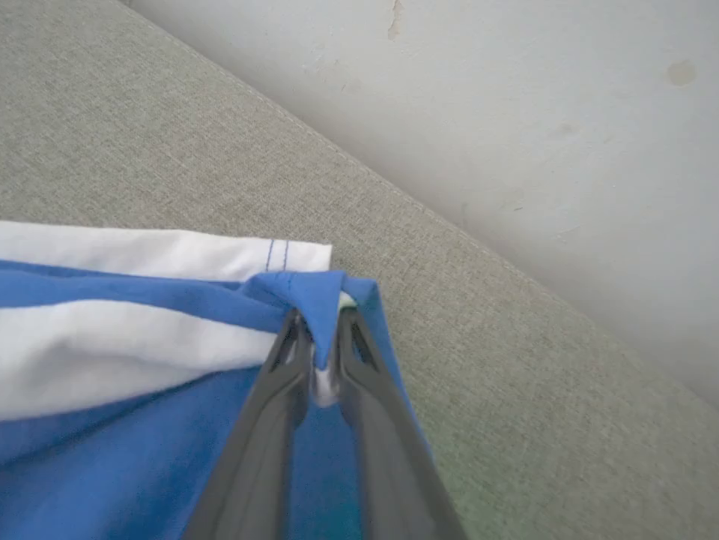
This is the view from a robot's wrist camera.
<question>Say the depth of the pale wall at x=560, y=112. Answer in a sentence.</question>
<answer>The pale wall at x=560, y=112 sits about 0.174 m away.</answer>
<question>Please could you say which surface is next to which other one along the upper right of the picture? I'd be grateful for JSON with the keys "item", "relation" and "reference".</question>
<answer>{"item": "greyish-beige textured surface", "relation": "next to", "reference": "pale wall"}</answer>
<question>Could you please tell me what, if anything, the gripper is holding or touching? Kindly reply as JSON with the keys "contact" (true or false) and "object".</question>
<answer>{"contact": true, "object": "blue and white cloth"}</answer>
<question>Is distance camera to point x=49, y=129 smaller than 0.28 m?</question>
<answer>Yes.</answer>
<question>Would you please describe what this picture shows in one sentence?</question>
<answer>A dark two-fingered gripper pinches the corner of a blue and white piece of fabric over a greyish-beige textured surface, with a pale, slightly marked wall beside it.</answer>
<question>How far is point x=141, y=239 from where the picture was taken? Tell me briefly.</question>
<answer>0.134 m or so.</answer>
